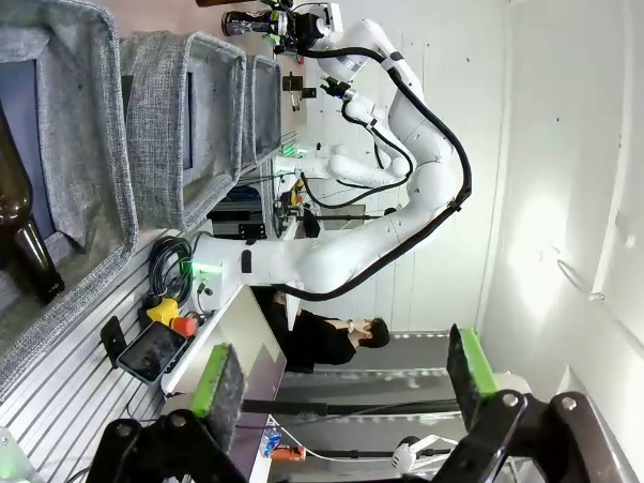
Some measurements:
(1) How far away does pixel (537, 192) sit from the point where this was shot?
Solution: 2.80 m.
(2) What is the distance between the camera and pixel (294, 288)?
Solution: 0.96 m.
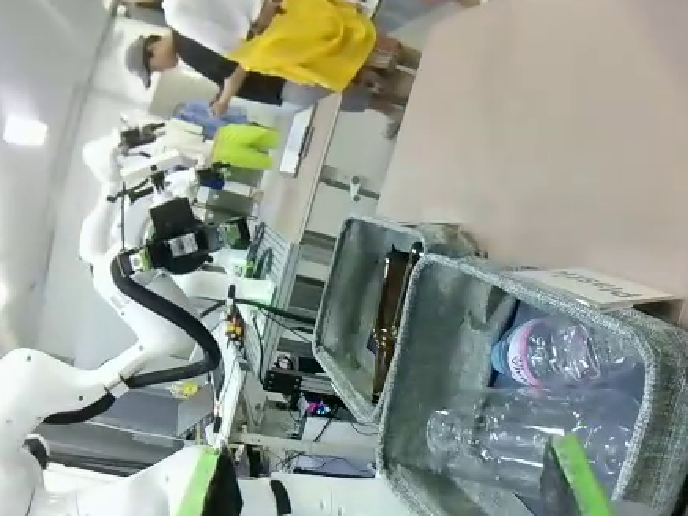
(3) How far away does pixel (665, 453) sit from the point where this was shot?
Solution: 0.26 m.
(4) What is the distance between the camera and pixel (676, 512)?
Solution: 0.28 m.
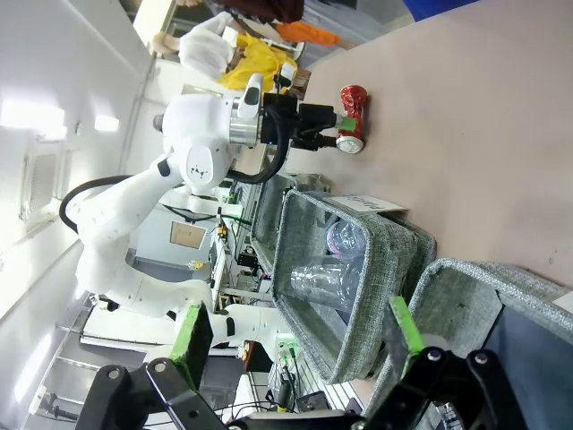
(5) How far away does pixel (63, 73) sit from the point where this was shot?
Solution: 2.24 m.
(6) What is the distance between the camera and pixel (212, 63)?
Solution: 2.12 m.
